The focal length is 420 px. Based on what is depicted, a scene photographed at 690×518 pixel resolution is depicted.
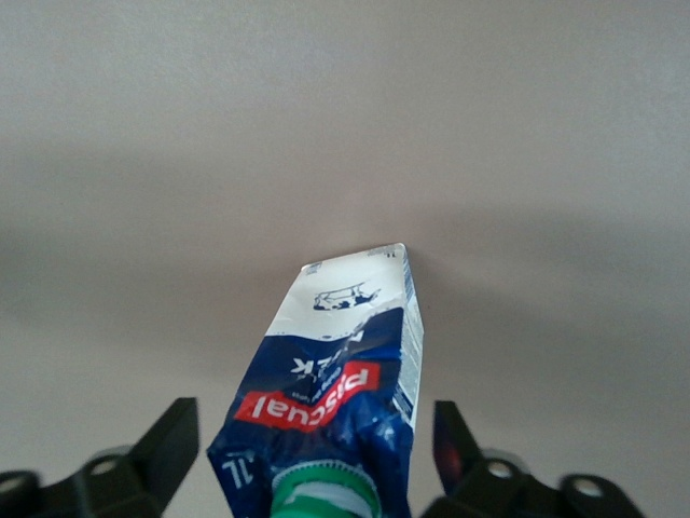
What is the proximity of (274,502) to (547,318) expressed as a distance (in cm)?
24.0

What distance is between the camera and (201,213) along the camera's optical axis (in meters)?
0.297

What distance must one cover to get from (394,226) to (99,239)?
22.0 centimetres

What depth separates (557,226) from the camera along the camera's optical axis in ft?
0.899

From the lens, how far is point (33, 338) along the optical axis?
34.7cm

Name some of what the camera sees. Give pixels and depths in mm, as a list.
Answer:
- milk (334, 378): 154 mm

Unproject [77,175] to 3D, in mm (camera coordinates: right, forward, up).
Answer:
(-196, 299, 62)

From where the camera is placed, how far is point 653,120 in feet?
0.817

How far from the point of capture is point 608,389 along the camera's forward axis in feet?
1.004

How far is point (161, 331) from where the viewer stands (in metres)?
0.332

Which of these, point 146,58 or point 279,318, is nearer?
point 279,318

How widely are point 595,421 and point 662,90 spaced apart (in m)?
0.234

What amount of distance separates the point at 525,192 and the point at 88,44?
0.300 m

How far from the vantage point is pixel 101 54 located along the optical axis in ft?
0.889

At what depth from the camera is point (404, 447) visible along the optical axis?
126 millimetres

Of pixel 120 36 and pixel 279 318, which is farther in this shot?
pixel 120 36

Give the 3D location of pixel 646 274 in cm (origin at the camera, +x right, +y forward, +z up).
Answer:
(20.1, 27.8, -0.9)
